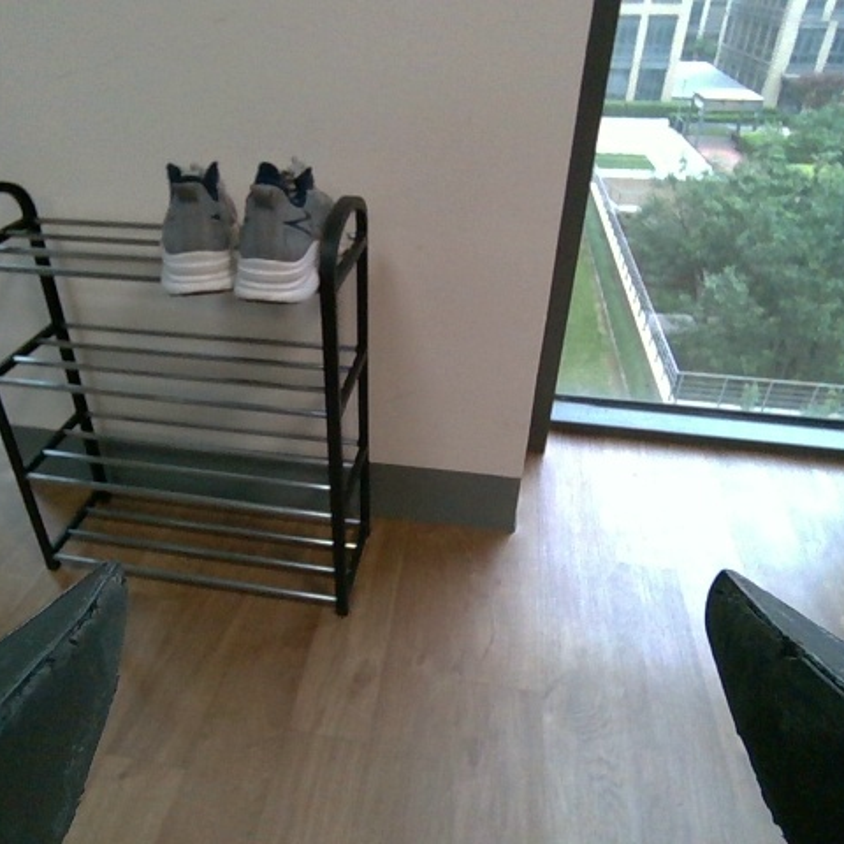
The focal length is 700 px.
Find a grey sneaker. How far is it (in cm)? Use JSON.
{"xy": [287, 210], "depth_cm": 74.9}
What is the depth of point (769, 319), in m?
1.36
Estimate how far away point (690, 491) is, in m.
1.28
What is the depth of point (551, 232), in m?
0.95
